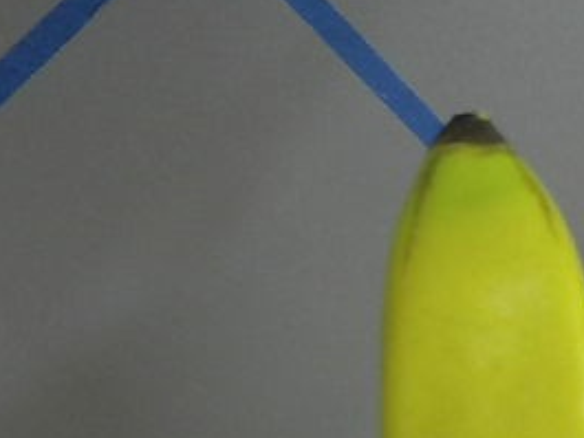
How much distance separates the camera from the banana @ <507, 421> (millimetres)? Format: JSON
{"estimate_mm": 146}
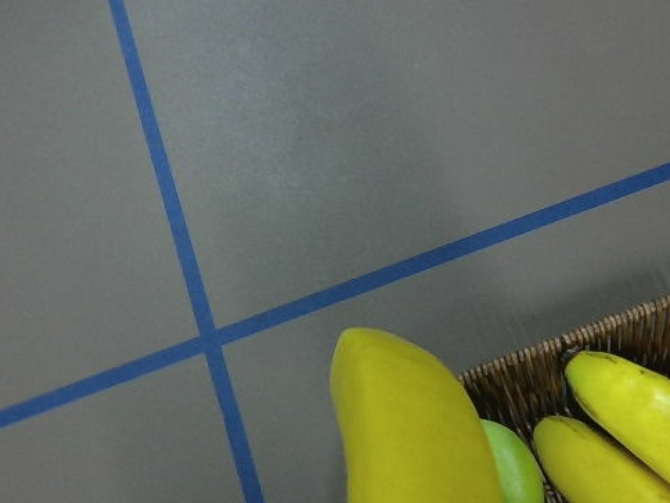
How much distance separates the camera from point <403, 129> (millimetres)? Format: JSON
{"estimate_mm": 407}
